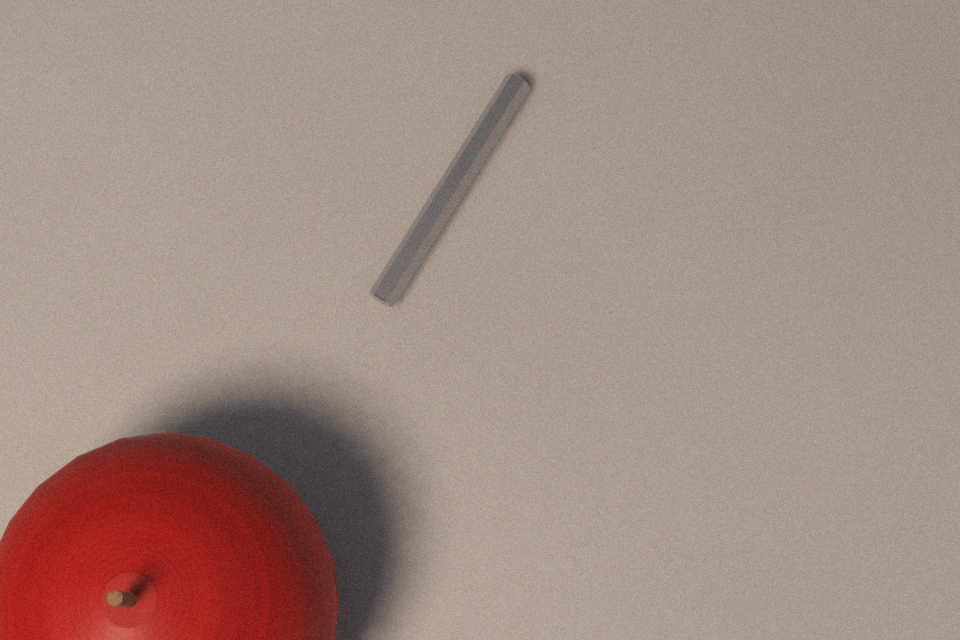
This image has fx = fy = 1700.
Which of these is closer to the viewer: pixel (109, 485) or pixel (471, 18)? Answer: Pixel (109, 485)
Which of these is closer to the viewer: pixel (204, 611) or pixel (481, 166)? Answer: Pixel (204, 611)
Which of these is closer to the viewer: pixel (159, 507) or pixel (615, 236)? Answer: Pixel (159, 507)
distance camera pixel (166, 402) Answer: About 33.9 cm
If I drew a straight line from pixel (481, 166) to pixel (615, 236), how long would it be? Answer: About 3.1 cm
